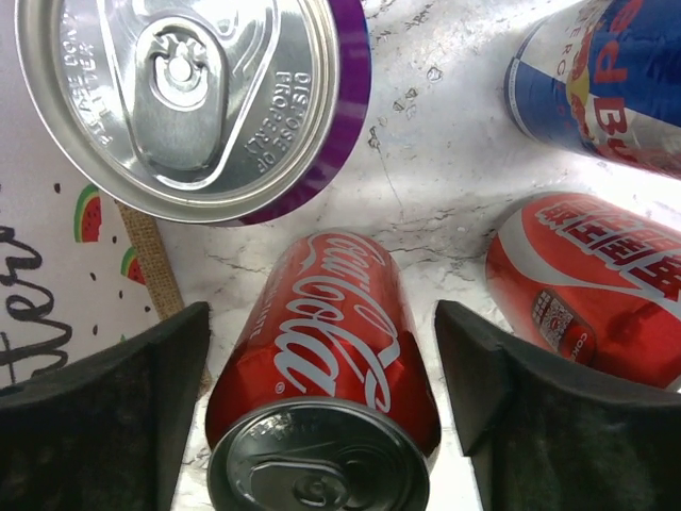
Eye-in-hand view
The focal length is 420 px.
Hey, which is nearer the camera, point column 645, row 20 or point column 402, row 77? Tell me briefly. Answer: Point column 645, row 20 is nearer the lens.
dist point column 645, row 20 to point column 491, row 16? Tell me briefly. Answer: That's roughly 8.8 centimetres.
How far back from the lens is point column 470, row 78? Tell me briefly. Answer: I'd estimate 17.3 centimetres.
